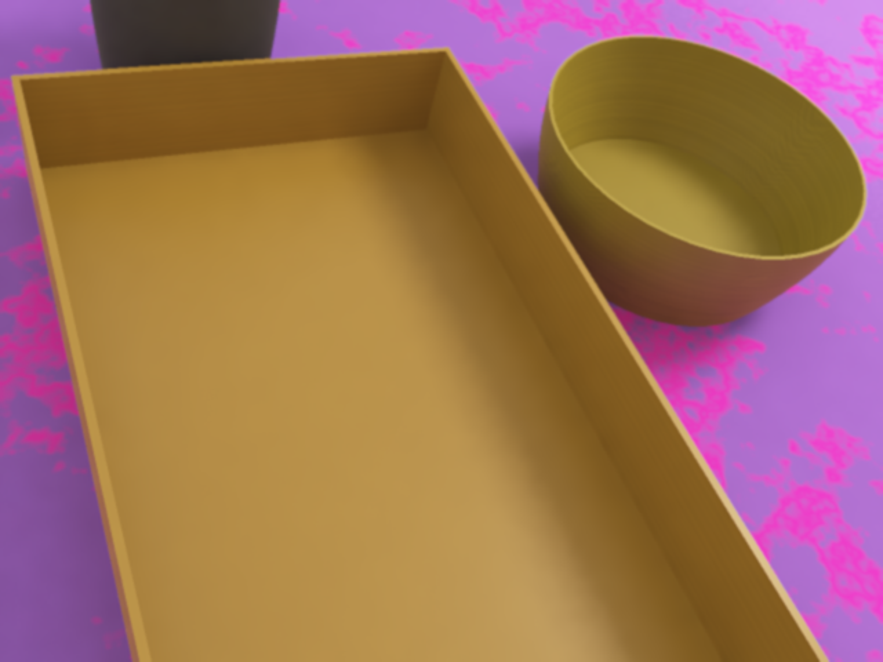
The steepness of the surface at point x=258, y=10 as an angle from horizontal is 88 degrees.
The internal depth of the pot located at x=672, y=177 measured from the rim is 2.0 in.
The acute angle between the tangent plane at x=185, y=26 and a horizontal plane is 88 degrees.
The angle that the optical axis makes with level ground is 49 degrees.
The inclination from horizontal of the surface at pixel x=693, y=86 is 80 degrees.
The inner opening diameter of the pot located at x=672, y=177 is 5.4 in.
